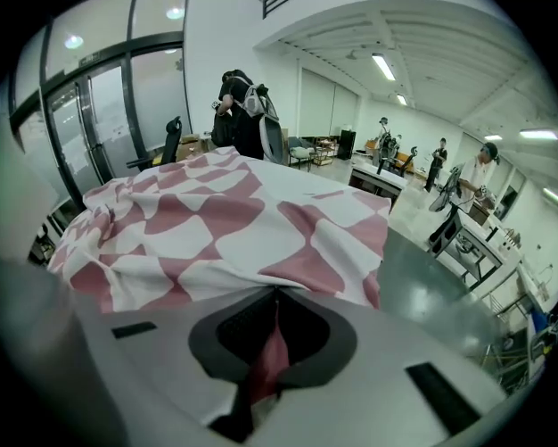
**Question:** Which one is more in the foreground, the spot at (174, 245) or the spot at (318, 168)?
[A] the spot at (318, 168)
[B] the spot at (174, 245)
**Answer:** [B]

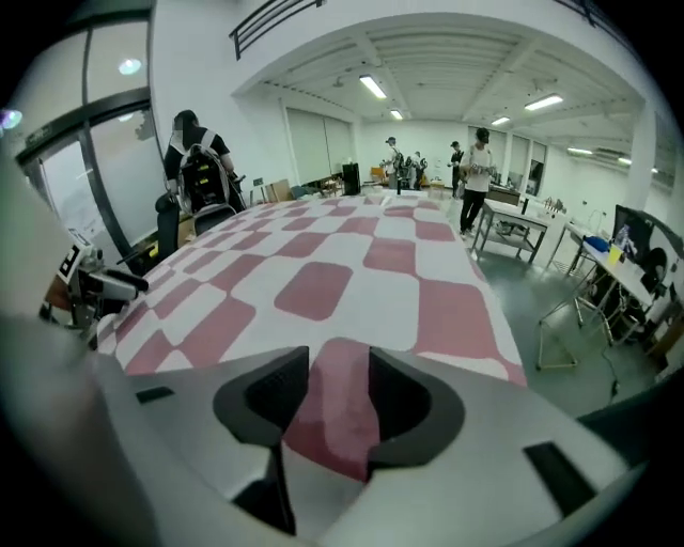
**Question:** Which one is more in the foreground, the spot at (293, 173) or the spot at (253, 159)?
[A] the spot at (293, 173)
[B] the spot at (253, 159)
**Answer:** [B]

